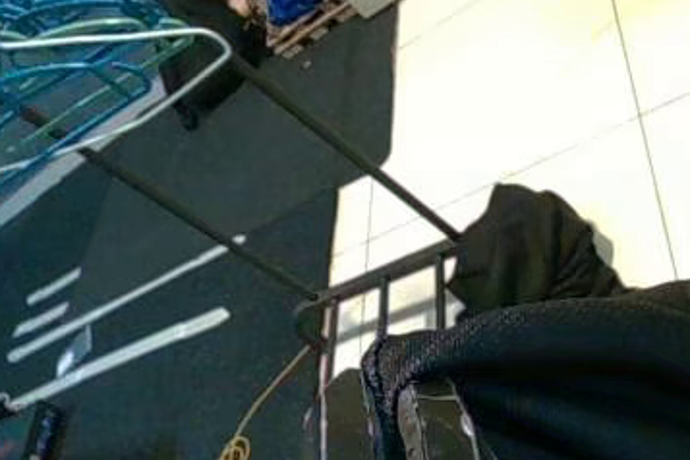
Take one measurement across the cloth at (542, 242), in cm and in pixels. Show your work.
Actual size ≈ 18.4 cm
Endpoints: (457, 256), (593, 234)
Size in pixels = sqrt((593 - 457)^2 + (256 - 234)^2) = 138 px
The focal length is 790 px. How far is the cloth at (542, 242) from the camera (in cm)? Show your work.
Depth = focal length * actual size / size in pixels = 790 * 18.4 / 138 = 105.3 cm
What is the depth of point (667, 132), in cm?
112.8
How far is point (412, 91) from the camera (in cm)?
165.0
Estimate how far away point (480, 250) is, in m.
1.09
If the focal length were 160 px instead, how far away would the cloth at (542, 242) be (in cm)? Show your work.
Depth = focal length * actual size / size in pixels = 160 * 18.4 / 138 = 21.3 cm
